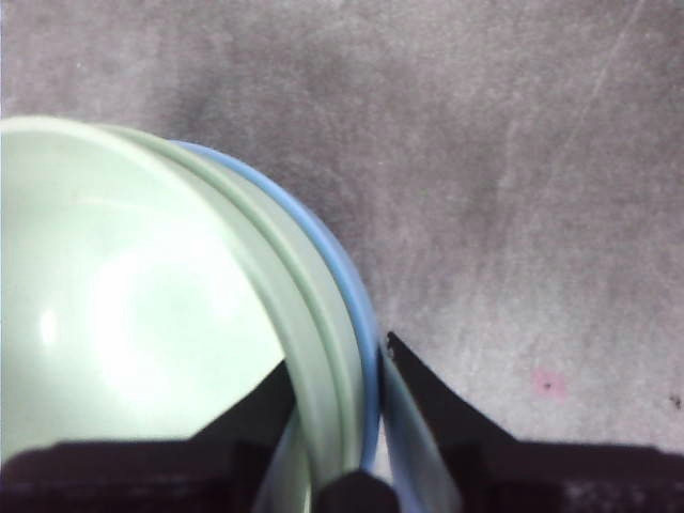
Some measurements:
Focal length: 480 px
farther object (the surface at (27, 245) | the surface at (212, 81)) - The surface at (212, 81).
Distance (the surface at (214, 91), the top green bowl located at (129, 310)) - 9 centimetres.
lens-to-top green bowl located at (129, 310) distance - 15 centimetres.
